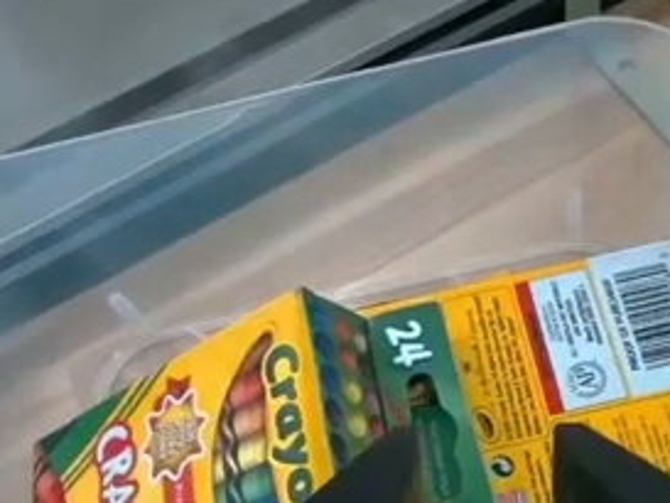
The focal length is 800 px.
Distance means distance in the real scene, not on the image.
Work out how far the spot at (x=219, y=121) is from the spot at (x=467, y=440).
15.5 centimeters
Work out how far the spot at (x=254, y=192) is from the spot at (x=158, y=457).
12.7 centimeters
Work out how far the spot at (x=408, y=231) is from the spot at (x=42, y=62).
148.9 centimeters
Find the distance between the spot at (x=42, y=62) and the camera.
159.8 centimeters
Quick one: depth of the spot at (x=408, y=231)?
26.9 centimeters
